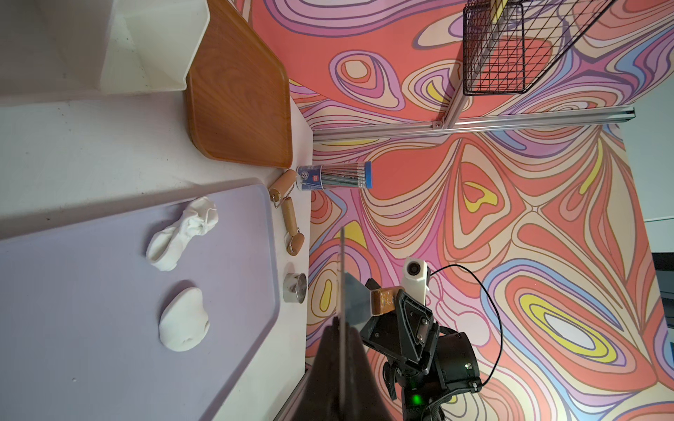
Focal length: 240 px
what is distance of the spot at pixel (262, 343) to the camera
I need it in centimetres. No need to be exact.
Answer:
About 44 centimetres
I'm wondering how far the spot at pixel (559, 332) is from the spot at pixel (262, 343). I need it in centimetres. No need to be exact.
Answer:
About 75 centimetres
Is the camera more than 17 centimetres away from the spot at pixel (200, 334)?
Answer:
Yes
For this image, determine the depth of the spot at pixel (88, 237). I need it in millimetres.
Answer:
About 189 millimetres
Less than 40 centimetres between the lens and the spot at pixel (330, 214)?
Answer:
No
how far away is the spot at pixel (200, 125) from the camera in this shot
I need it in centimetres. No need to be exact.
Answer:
About 31 centimetres
